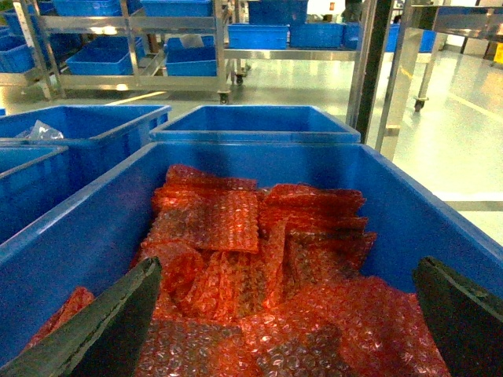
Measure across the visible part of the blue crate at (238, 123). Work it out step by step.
Actual size ≈ 34.9 cm
Opposite edges: (167, 123), (345, 124)
Size in the image = √((345 − 167)² + (124 − 123)²) = 178 px
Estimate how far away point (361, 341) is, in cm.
22.3
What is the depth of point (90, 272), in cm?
29.4
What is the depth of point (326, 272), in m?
0.359
